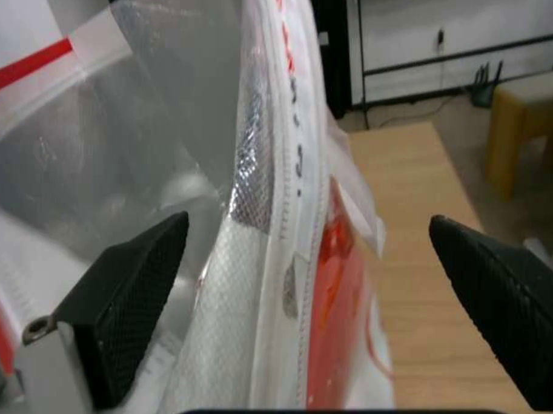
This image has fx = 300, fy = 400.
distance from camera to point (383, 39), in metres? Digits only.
2.46

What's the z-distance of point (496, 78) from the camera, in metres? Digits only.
2.39

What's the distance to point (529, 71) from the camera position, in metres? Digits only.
2.35

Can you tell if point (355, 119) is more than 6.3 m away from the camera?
no

